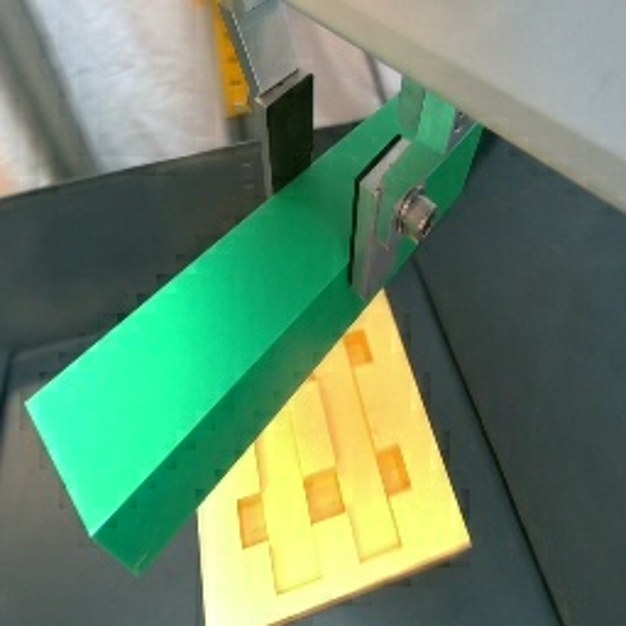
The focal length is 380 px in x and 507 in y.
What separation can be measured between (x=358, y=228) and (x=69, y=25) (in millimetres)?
453

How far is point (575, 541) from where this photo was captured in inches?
13.60

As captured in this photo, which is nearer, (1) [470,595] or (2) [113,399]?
(2) [113,399]

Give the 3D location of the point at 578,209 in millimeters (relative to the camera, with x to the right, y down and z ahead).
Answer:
(276, -79, 384)

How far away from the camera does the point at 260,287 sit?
0.138 meters

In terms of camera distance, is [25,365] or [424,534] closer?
[424,534]

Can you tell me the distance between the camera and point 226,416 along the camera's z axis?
0.123m

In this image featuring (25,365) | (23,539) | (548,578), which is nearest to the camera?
(548,578)

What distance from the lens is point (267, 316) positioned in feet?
0.432

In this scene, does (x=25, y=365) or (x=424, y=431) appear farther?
(x=25, y=365)

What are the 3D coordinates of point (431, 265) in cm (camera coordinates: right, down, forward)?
(16.6, -4.7, 50.4)

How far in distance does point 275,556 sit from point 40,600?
23.1 centimetres

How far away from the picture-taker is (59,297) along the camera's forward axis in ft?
1.458

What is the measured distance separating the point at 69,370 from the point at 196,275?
4.6 centimetres

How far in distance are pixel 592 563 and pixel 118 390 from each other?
16.08 inches

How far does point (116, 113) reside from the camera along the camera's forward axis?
0.478 m

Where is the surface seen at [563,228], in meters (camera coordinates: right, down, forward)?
(0.267, -0.065, 0.391)

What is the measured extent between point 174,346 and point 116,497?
0.038 m

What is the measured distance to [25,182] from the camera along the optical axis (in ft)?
1.424

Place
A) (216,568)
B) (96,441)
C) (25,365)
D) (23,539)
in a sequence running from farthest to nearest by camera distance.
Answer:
1. (25,365)
2. (23,539)
3. (216,568)
4. (96,441)

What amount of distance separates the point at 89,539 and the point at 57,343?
0.645 ft

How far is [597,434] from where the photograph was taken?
345 millimetres

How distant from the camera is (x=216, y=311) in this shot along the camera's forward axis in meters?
0.132
